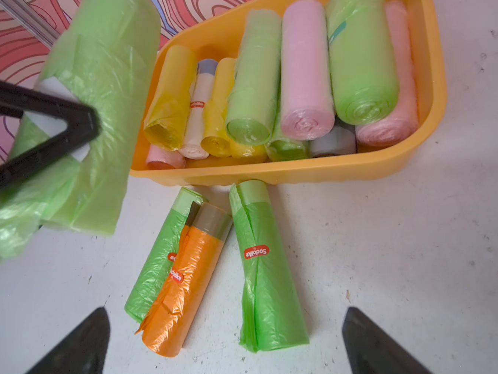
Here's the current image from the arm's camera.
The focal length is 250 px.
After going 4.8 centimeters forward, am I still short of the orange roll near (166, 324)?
yep
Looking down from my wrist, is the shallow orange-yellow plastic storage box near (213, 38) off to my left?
yep
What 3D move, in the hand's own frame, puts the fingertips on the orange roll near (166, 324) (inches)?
2.4 left, then 5.8 down, then 4.1 forward
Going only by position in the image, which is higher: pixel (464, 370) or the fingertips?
the fingertips
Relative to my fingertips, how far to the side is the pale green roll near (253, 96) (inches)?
1.0 right
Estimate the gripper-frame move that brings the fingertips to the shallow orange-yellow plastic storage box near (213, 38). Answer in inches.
0.9 left, then 3.8 up, then 15.4 forward
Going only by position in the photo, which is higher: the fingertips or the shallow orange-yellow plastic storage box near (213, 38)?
the shallow orange-yellow plastic storage box near (213, 38)
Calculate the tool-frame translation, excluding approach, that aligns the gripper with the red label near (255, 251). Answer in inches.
1.1 right, then 2.9 down
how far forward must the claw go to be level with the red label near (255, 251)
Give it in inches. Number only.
4.8
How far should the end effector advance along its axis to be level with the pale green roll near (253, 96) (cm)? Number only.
18.9
